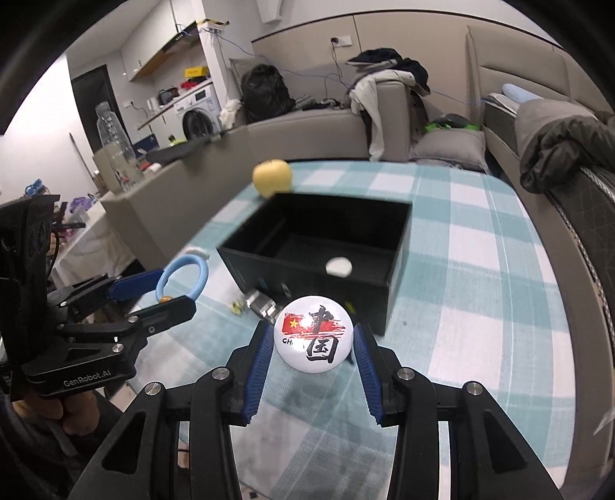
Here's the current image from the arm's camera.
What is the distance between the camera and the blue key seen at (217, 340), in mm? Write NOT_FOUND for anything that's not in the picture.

NOT_FOUND

Where in the image do you see an open black rectangular box, and how far from the camera (in mm)? Write NOT_FOUND for anything that's not in the picture.

(327, 246), 306 mm

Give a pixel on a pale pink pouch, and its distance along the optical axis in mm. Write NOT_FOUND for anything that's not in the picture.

NOT_FOUND

So how far away from us is the round white China-flag badge in this picture, in mm? Write NOT_FOUND for anything that's not in the picture.

119

